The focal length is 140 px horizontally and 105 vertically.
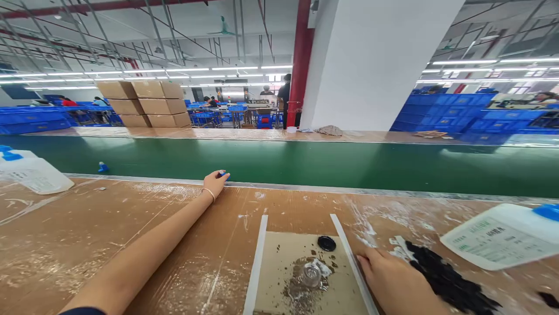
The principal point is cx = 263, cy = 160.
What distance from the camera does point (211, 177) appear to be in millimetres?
441

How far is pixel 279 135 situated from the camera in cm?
118.7

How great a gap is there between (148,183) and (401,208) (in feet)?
2.734

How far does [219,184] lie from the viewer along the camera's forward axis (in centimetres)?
42.4

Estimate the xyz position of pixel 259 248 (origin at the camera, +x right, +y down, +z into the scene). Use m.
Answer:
(-0.008, 0.242, 0.288)

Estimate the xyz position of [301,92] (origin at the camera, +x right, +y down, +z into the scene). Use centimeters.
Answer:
(48.0, -113.3, 177.3)

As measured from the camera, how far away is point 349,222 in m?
0.347

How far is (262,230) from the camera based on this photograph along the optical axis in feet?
1.075

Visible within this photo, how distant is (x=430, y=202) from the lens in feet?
1.367

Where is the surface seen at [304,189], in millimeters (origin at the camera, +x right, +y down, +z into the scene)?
(142, 132, 482)

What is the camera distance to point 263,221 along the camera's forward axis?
35.1 cm

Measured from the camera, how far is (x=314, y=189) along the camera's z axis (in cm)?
47.5

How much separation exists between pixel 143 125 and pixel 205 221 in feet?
7.190

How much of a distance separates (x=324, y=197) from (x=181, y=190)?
0.476 metres

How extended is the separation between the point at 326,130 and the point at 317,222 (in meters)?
1.089

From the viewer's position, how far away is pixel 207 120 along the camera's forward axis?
4501 millimetres
